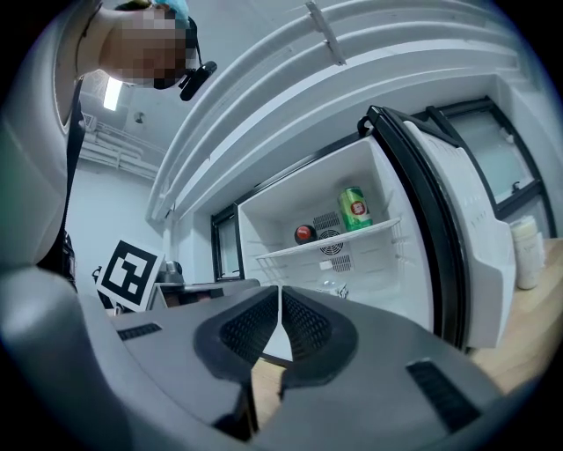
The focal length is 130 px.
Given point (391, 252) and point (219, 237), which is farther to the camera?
point (219, 237)

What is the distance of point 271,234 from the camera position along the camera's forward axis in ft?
1.473

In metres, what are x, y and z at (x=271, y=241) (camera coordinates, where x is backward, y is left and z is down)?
(-0.439, 0.038, 0.067)

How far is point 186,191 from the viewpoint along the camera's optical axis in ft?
4.741

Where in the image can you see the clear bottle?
(333,286)

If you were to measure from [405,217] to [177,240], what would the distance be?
2.403 meters

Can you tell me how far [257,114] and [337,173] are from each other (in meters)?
0.937

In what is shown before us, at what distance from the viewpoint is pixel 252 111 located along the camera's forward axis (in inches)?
28.99

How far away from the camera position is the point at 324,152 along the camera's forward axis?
251 millimetres

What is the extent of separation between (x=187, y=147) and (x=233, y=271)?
2.011 metres

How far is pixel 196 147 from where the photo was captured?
91.4cm

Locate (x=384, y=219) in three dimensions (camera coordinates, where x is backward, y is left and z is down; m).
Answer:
(-0.284, -0.255, -0.005)

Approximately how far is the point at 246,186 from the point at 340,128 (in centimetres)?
94.6

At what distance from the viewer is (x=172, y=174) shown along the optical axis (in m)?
1.958

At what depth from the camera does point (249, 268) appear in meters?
0.336

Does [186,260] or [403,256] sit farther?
[186,260]

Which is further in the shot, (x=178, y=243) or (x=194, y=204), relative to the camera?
(x=178, y=243)

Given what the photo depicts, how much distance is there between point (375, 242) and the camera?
0.336m
